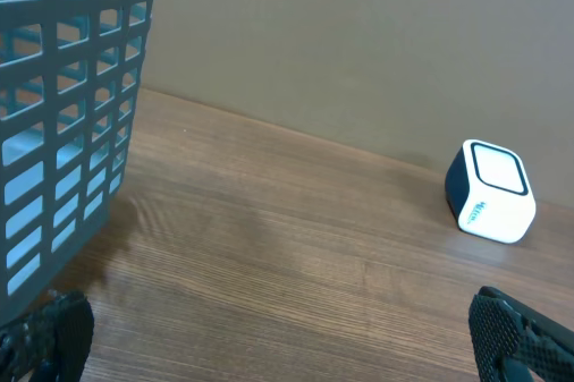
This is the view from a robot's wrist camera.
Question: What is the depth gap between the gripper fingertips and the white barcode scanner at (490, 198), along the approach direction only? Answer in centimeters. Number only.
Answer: 32.8

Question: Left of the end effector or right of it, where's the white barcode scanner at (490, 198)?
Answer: right

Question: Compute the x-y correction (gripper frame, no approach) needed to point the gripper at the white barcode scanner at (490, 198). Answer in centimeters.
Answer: 25.6 to the right / 15.1 down

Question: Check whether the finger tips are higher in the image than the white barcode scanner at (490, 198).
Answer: no

